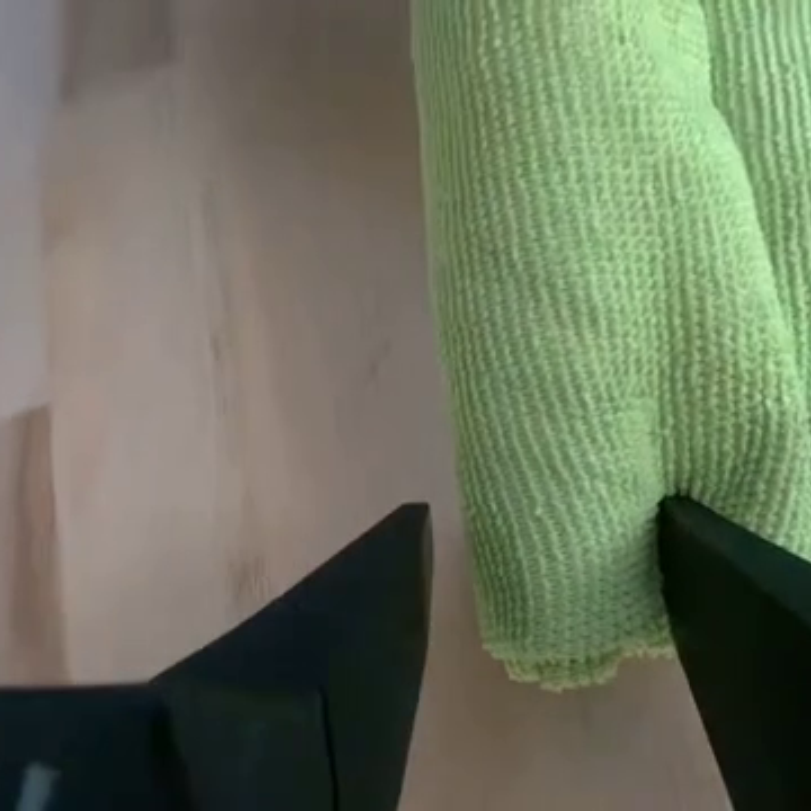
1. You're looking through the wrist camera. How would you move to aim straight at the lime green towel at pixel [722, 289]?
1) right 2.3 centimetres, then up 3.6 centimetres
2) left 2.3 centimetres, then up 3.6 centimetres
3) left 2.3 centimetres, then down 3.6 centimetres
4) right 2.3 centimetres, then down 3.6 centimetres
1
